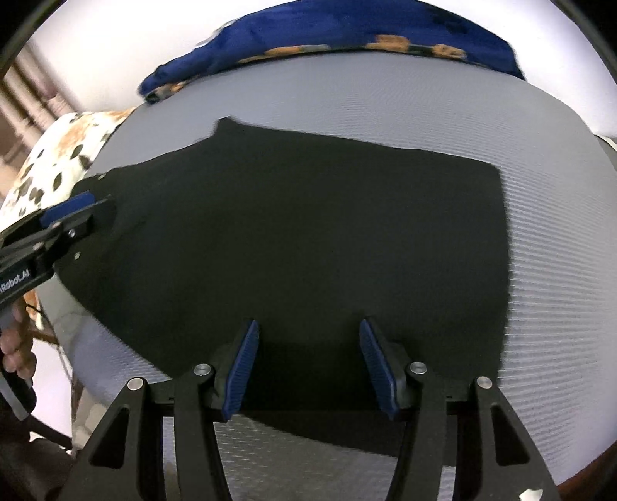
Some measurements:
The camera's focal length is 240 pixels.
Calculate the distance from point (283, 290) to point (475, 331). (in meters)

~0.12 m.

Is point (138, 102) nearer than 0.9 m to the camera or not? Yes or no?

Yes.

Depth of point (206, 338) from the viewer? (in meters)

~0.14 m.

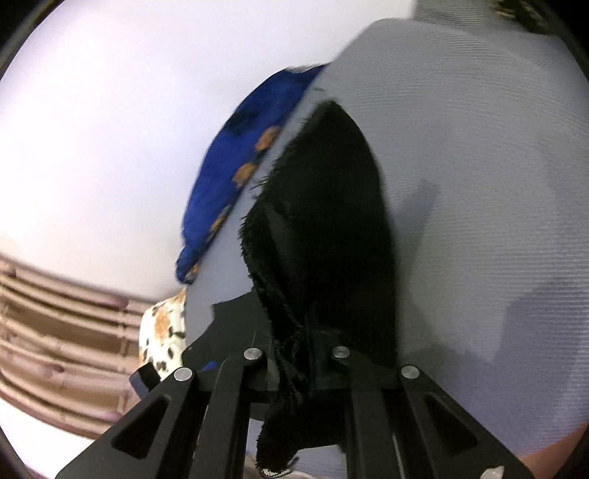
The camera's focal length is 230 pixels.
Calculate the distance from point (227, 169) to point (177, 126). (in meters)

~0.20 m.

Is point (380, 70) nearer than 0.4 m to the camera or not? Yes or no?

Yes.

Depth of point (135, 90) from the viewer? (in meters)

~0.34 m.

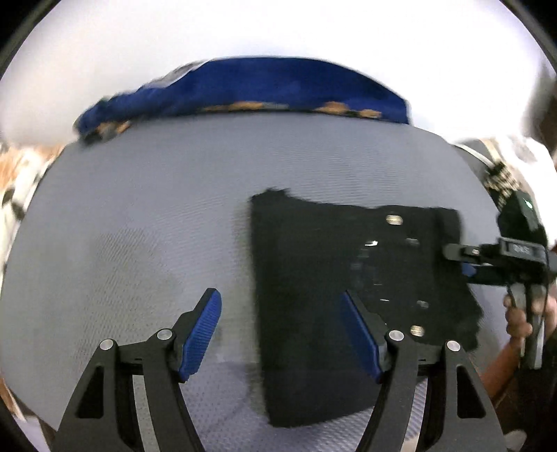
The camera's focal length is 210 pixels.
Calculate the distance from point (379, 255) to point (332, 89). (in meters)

~0.36 m.

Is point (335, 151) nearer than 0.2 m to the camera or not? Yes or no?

No.

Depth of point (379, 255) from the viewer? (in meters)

~0.21 m.

